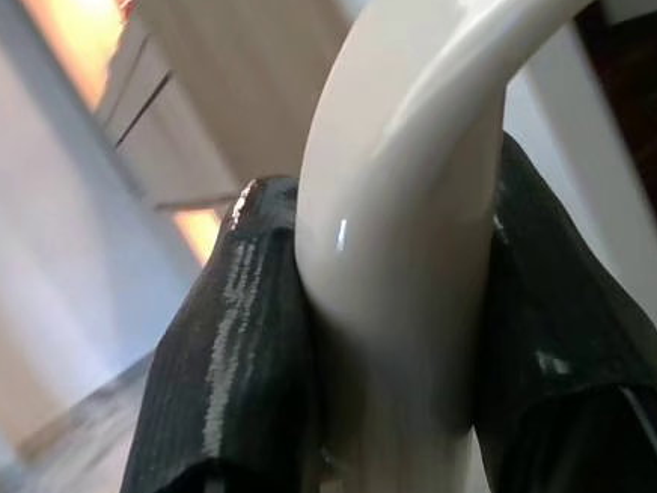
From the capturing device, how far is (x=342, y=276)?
6.2cm

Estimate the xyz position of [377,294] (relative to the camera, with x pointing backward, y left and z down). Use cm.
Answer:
(-6.2, -0.5, 0.5)

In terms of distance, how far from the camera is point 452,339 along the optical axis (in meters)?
0.065

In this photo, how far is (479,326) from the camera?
6.7 cm

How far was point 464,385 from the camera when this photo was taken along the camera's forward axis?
7.0 centimetres

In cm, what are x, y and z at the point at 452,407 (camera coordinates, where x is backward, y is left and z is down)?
(-7.2, -1.4, 1.8)

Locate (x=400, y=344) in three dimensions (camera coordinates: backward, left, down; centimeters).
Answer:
(-6.5, -0.7, 1.0)

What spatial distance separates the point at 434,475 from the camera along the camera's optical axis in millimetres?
81

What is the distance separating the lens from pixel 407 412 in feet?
0.235

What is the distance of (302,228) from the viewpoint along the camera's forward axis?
0.213ft

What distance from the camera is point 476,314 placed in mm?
65

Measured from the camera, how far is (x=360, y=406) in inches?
2.81
